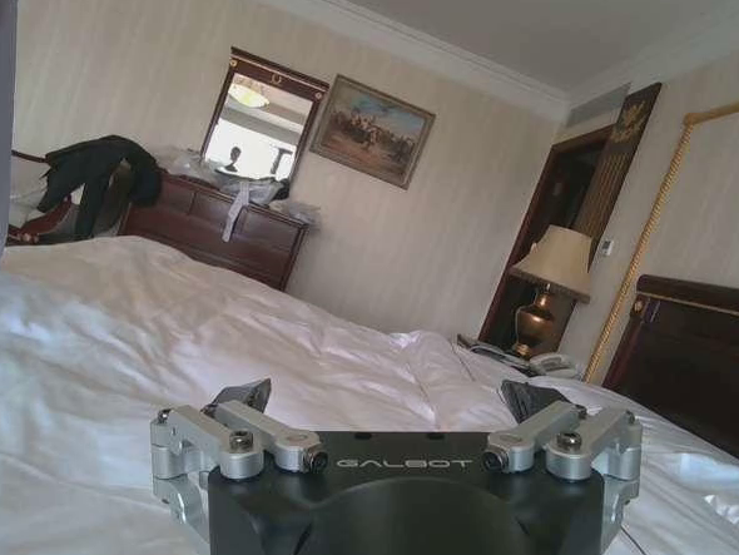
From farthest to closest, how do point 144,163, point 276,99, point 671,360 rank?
point 276,99 > point 144,163 > point 671,360

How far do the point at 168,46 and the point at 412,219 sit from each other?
2.247 metres

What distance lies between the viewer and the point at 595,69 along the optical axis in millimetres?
3359

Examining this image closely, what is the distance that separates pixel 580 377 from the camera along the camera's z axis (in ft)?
7.842

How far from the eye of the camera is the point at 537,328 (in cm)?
262.3

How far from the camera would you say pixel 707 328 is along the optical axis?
177.9 cm

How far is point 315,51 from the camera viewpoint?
3694 millimetres

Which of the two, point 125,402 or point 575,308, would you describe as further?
point 575,308

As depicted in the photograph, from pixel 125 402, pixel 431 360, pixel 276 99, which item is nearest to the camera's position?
pixel 125 402

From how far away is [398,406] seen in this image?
39.66 inches

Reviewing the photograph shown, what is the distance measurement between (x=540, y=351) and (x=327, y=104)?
93.30 inches

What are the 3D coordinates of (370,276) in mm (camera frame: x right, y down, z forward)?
(4, -10, 3915)

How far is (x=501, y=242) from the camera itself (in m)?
3.974

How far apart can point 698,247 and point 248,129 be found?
296.6 cm

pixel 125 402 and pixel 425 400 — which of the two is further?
pixel 425 400

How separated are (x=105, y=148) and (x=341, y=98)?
1711 millimetres

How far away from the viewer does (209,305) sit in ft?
4.182

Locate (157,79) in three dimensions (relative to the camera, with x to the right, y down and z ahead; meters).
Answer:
(-1.584, -1.479, 3.609)

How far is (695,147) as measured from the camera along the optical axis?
2.262m

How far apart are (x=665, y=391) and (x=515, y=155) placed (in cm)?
246.9

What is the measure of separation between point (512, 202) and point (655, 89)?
4.516ft

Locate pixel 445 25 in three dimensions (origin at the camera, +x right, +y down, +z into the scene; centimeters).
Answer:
(54.2, -180.3, 348.7)

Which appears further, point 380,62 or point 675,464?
point 380,62
